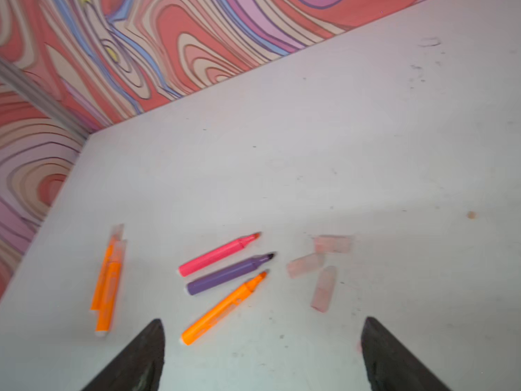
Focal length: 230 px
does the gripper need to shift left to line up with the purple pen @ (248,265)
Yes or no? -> Yes
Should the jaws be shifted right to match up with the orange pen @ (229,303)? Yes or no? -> No
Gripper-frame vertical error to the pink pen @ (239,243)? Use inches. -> 3.9 inches down
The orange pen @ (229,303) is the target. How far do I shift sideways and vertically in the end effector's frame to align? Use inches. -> 1.2 inches left, then 5.3 inches down
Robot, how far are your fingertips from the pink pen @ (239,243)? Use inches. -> 8.2 inches
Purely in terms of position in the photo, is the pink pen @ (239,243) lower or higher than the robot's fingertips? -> Higher
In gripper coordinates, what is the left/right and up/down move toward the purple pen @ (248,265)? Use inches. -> 0.4 inches left, then 4.2 inches down
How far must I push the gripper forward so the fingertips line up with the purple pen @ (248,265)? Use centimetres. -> 15.5 centimetres
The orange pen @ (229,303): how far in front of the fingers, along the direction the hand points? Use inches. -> 5.0 inches
